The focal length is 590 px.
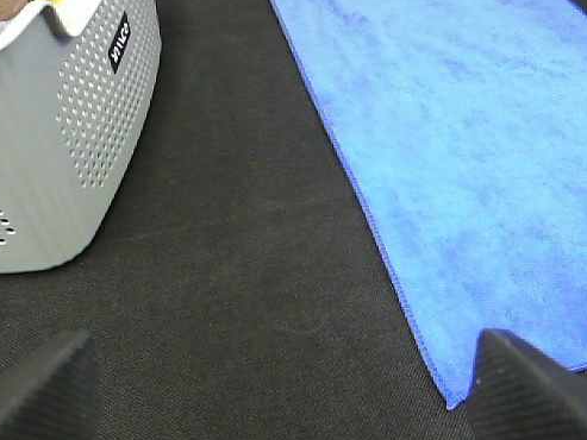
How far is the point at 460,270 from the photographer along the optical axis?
1.438 ft

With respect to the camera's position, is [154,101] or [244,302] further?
[154,101]

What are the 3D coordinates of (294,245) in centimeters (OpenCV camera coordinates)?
(0.1, 2.0, 45.4)

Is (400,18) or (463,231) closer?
(463,231)

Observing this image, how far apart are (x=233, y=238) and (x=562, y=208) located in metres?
0.263

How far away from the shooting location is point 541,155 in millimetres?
517

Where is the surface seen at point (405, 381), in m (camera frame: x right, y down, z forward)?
(0.072, 0.104, 0.382)

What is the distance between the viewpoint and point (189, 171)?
1.662 ft

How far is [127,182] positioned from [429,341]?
27.7 centimetres

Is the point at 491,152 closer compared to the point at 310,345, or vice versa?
the point at 310,345

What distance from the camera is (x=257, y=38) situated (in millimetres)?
636

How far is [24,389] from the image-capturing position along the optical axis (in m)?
0.091

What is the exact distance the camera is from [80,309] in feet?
1.370

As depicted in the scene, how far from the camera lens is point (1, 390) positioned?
91 millimetres

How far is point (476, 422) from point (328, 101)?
1.549ft

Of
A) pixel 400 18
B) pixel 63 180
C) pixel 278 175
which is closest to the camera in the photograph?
pixel 63 180

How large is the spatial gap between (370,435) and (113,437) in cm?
15.6

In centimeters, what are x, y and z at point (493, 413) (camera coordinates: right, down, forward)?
(3.7, 3.6, 11.1)

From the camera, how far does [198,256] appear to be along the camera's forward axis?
0.447 meters

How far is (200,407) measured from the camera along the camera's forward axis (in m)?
0.371

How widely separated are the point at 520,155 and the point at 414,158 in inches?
3.62

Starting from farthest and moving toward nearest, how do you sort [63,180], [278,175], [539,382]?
[278,175]
[63,180]
[539,382]
